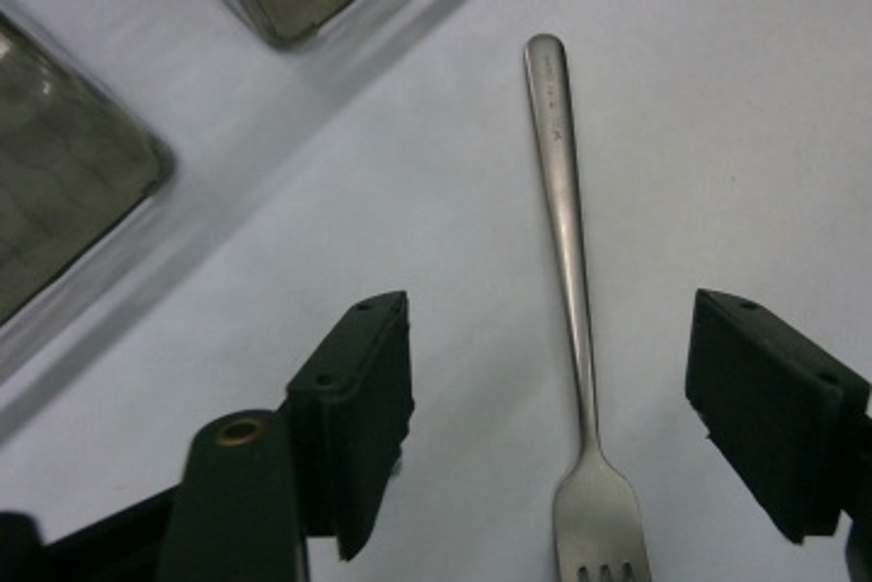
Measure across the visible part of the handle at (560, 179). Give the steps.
True size ≈ 12.8 cm
Opposite edges: (542, 34), (593, 443)
Size in pixels = √((593 − 542)² + (443 − 34)²) = 412 px
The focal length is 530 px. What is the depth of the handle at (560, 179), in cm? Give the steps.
Depth = focal length × true size ÷ size in pixels = 530 × 12.8 ÷ 412 = 16.5 cm
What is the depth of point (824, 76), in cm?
17.2
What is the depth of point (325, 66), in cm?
16.7
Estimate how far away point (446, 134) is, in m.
0.164
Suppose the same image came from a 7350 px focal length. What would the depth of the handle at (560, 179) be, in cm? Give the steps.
Depth = focal length × true size ÷ size in pixels = 7350 × 12.8 ÷ 412 = 228.3 cm
